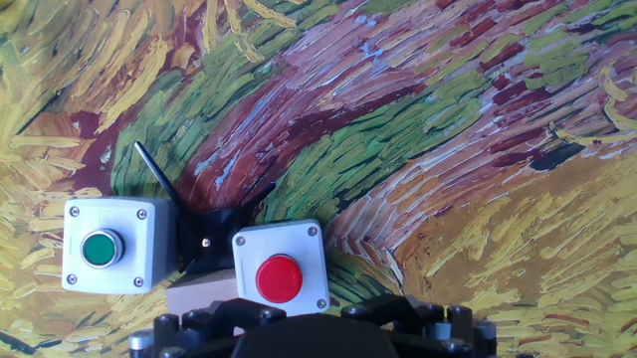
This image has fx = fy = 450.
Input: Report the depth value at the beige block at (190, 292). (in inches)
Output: 14.2 inches.
